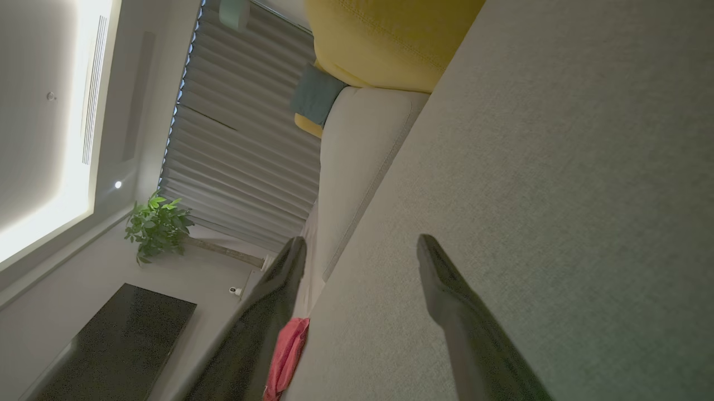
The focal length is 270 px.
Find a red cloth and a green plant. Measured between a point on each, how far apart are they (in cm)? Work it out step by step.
Red cloth: at (291, 338), depth: about 53.9 cm
Green plant: at (157, 223), depth: about 312.7 cm
Difference in the image plane: about 218.6 cm
Depth difference = 312.7 - 53.9 = 258.8 cm
Straight-line distance = sqrt(difference in the image plane^2 + depth difference^2) = sqrt(218.6^2 + 258.8^2) = 338.8 cm
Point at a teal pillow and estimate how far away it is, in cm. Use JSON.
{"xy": [318, 89], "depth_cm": 259.9}
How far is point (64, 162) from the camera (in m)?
2.52
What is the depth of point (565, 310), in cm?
13.2
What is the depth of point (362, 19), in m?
0.47
